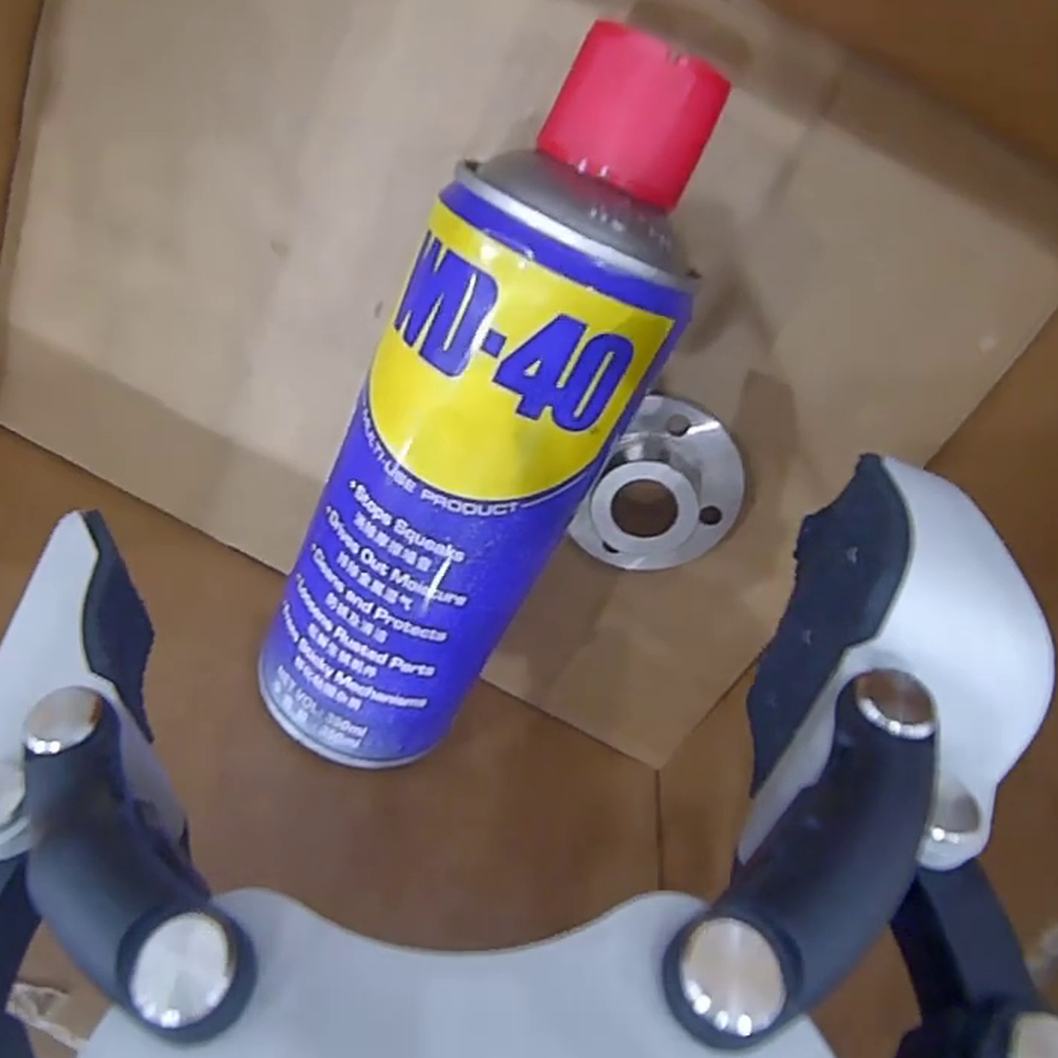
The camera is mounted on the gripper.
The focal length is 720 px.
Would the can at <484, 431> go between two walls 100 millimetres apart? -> Yes.
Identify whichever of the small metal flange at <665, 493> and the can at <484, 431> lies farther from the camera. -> small metal flange
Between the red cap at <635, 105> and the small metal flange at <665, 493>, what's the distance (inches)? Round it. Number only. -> 4
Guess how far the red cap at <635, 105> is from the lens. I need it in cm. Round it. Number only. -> 14
